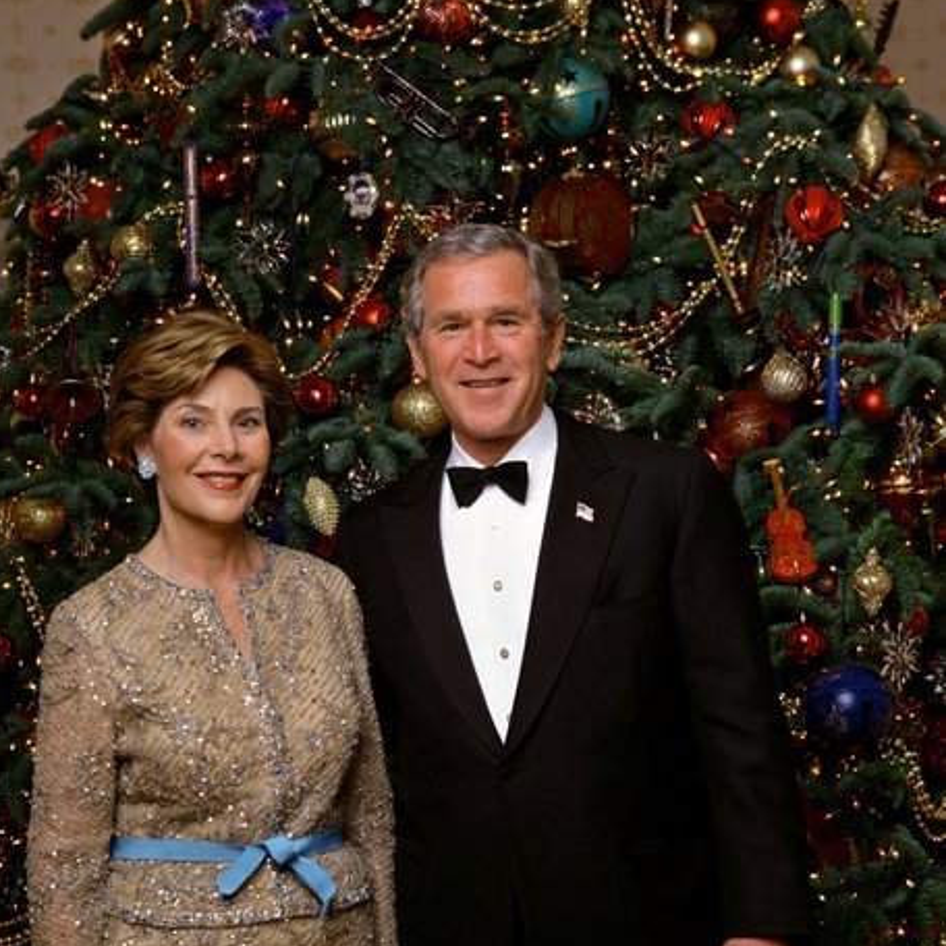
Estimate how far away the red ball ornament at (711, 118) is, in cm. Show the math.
Edge pixels: (680, 121), (735, 121)
Actual span ≈ 11.3 cm
Span in the image = 735 − 680 = 55 px
Focal length ≈ 1810 px
Distance = focal length × actual span / span in the image = 1810 × 11.3 / 55 = 371.9 cm
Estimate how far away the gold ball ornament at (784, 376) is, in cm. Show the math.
Edge pixels: (799, 359), (768, 398)
Actual span ≈ 9.9 cm
Span in the image = √((799 − 768)² + (398 − 359)²) = 50 px
Distance = focal length × actual span / span in the image = 1810 × 9.9 / 50 = 358.4 cm
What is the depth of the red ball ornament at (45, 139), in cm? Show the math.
Edge pixels: (64, 123), (29, 158)
Actual span ≈ 11.3 cm
Span in the image = √((64 − 29)² + (158 − 123)²) = 49 px
Distance = focal length × actual span / span in the image = 1810 × 11.3 / 49 = 417.4 cm
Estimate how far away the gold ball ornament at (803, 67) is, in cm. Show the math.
Edge pixels: (801, 43), (801, 86)
Actual span ≈ 8.8 cm
Span in the image = 86 − 43 = 43 px
Distance = focal length × actual span / span in the image = 1810 × 8.8 / 43 = 370.4 cm
